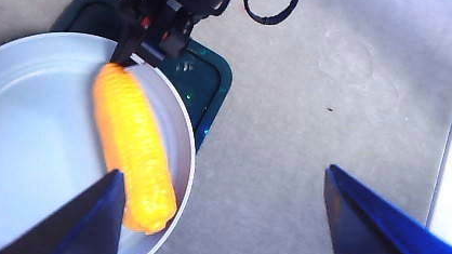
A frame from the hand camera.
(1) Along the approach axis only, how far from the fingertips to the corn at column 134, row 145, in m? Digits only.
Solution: 0.230
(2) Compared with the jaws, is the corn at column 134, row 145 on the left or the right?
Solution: left
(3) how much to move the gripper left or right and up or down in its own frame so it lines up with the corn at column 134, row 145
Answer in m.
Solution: left by 0.072, down by 0.122
